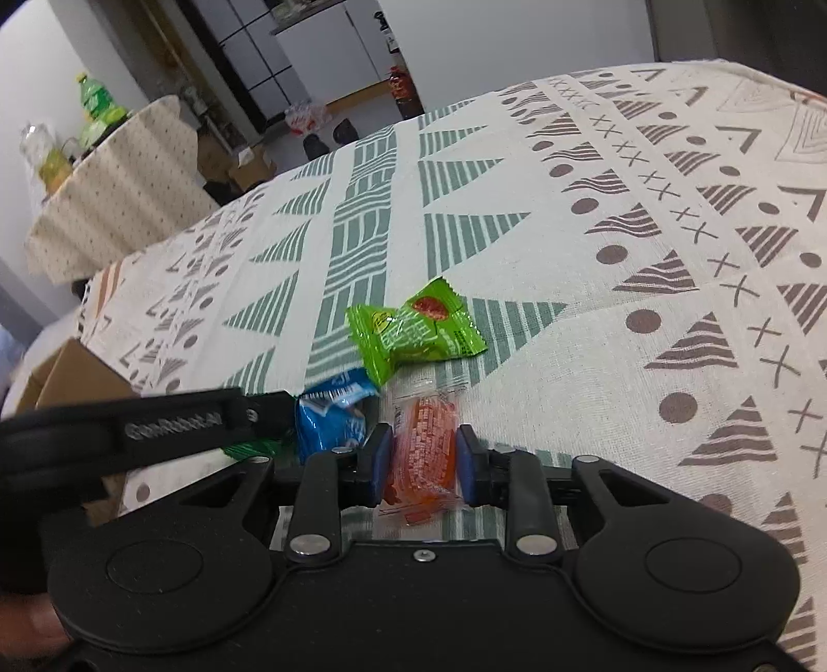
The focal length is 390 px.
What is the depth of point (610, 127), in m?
0.26
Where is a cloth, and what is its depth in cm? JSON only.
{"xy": [627, 229], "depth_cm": 19.6}
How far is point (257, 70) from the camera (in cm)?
232.3
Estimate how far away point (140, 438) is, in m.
0.08
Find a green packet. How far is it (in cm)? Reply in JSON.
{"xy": [432, 327], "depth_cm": 18.4}
